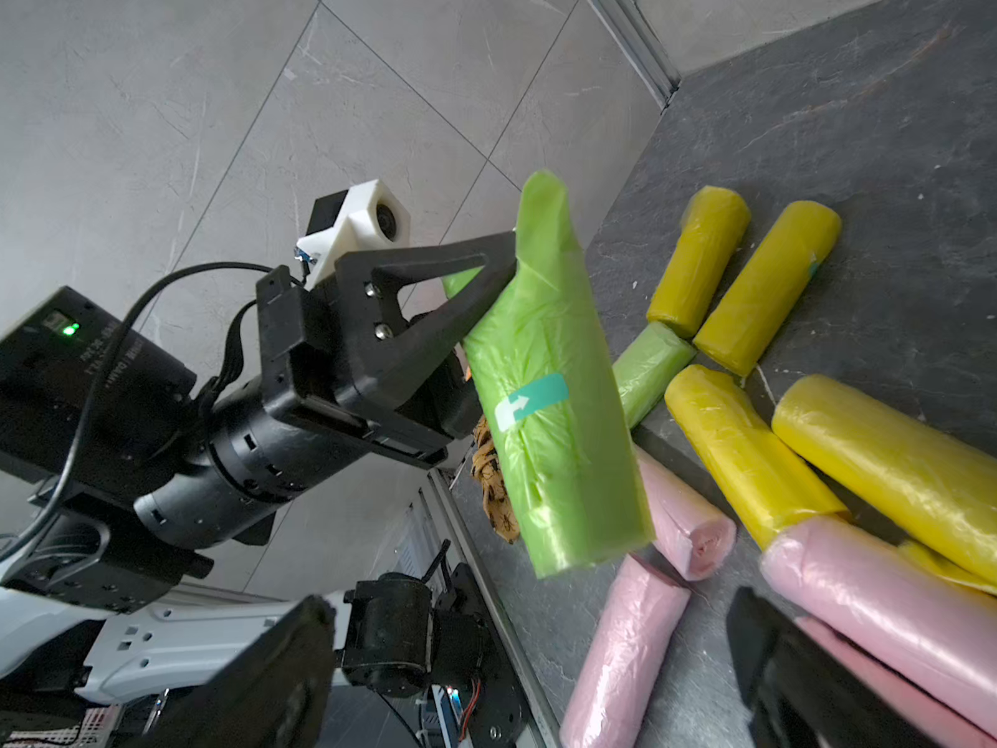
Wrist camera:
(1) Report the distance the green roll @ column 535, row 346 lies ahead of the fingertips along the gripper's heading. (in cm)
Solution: roughly 7.1 centimeters
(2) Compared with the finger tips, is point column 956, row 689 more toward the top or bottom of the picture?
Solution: bottom
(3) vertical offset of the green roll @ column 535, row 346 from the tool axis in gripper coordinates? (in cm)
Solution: up by 3.1 centimeters
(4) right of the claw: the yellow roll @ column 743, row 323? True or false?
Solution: true
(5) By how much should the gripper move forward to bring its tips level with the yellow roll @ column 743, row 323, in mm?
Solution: roughly 255 millimeters
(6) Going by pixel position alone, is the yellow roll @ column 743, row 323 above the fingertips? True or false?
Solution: true
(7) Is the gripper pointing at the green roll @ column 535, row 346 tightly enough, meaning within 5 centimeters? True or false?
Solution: true
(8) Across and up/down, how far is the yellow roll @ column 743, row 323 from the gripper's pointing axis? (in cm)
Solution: right by 16.0 centimeters, down by 2.7 centimeters
